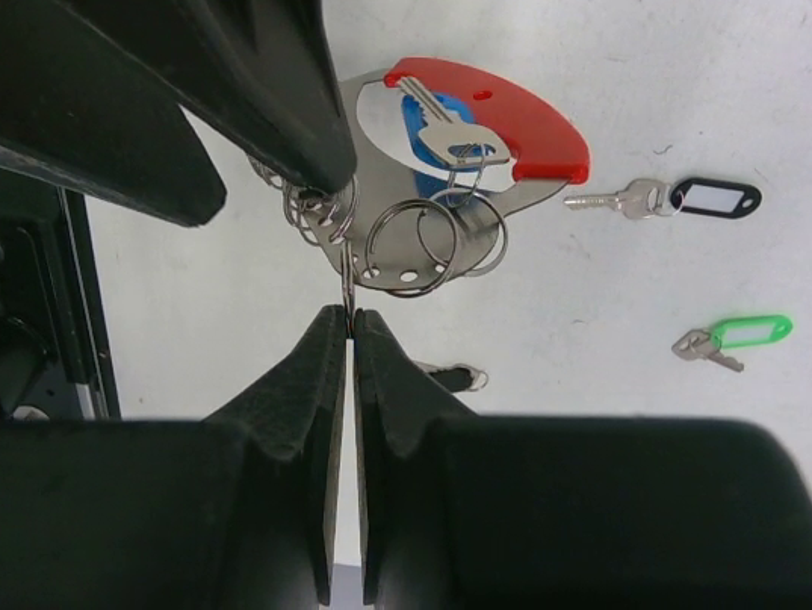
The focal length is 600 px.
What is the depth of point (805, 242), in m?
0.336
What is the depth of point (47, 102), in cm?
9.4
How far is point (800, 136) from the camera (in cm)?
30.3
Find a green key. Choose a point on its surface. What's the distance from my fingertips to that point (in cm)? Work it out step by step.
Where the fingertips would meet: at (349, 320), depth ≈ 14.9 cm
Green key: at (743, 330), depth ≈ 37.0 cm
Ahead = object depth - fingertip depth = 37.0 - 14.9 = 22.1 cm
Right of the fingertips ≈ 24.3 cm
Down from the fingertips ≈ 3.5 cm
Distance = √(ahead² + right² + down²) = √(22.1² + 24.3² + 3.5²) = 33.0 cm
